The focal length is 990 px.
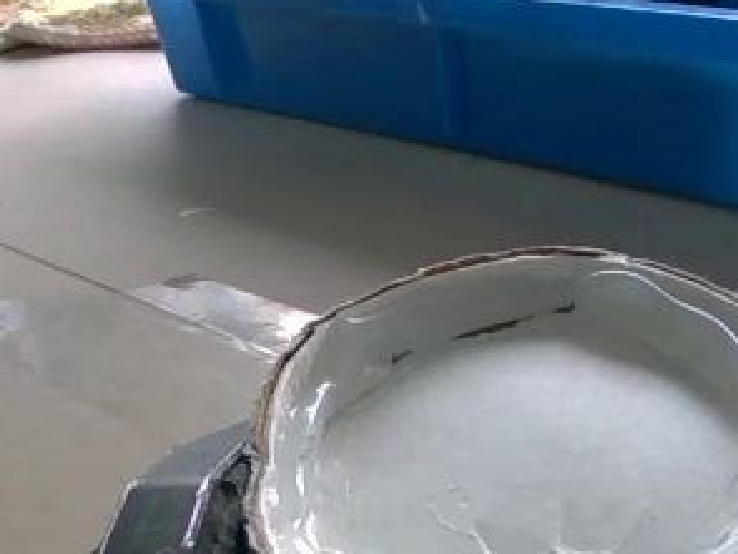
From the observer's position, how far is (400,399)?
94mm

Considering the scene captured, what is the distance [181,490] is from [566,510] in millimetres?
31

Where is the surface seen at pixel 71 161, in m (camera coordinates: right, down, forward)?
(-0.117, -0.045, 0.401)

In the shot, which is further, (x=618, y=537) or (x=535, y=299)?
(x=535, y=299)

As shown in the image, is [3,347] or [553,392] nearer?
[553,392]

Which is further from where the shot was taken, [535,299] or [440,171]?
[440,171]

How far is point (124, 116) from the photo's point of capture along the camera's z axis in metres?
0.443

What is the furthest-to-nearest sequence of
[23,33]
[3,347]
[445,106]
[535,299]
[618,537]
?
[23,33]
[445,106]
[3,347]
[535,299]
[618,537]

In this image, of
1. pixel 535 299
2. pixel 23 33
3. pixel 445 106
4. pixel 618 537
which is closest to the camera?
pixel 618 537

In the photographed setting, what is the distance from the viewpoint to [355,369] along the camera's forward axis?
97 millimetres

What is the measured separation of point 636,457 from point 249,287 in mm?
214

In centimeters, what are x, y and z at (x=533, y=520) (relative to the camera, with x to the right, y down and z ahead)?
(1.3, 2.0, 7.8)

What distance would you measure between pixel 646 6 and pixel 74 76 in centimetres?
33.5

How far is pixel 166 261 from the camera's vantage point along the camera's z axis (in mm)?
309

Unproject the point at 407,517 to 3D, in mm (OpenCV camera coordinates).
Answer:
(3, 20, 81)

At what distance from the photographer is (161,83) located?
480 mm

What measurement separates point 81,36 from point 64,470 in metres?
0.382

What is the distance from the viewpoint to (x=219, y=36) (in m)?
0.401

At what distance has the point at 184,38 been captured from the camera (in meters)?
0.420

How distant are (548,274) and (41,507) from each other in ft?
0.493

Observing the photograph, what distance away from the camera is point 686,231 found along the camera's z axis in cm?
28.3

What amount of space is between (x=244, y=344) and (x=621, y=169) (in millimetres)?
130

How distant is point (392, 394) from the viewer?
0.095 m
